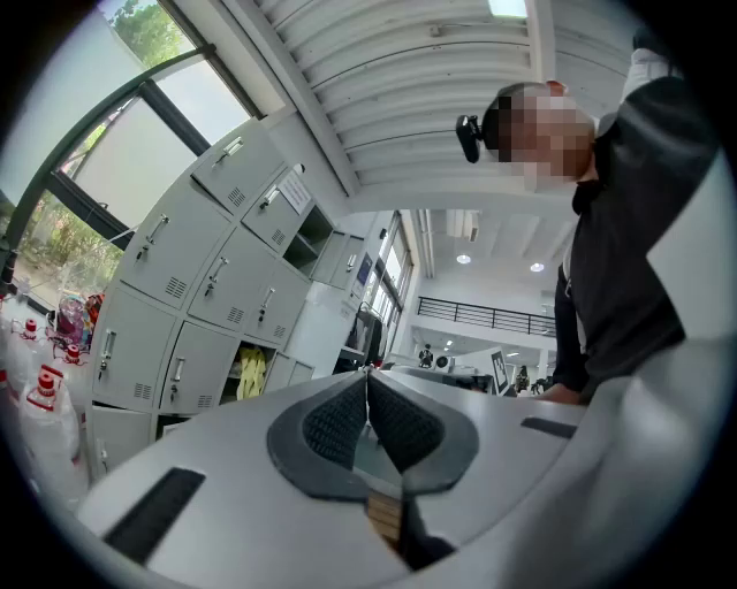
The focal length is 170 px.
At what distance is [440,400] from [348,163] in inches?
89.78

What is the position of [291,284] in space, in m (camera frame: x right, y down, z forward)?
(-0.449, -0.035, 0.987)

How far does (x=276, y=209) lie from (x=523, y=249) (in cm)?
645.0

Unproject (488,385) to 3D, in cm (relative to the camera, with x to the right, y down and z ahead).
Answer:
(15.0, 11.8, 17.2)

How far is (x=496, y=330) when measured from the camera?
17.421 ft

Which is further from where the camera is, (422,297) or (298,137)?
(422,297)

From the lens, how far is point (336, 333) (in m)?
1.377

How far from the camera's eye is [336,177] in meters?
1.810

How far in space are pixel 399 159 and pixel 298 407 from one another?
214.2 centimetres

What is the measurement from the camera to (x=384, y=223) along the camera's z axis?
3114 mm

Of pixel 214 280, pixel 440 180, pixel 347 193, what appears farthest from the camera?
pixel 347 193

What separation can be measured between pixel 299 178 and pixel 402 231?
4554mm

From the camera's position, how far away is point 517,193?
116.2cm

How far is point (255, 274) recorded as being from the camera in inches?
30.21

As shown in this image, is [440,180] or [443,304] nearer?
[440,180]

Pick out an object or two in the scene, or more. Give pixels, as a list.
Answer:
- lockers [196, 299]

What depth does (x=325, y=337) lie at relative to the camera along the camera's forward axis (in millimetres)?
1257

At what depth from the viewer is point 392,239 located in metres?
4.218
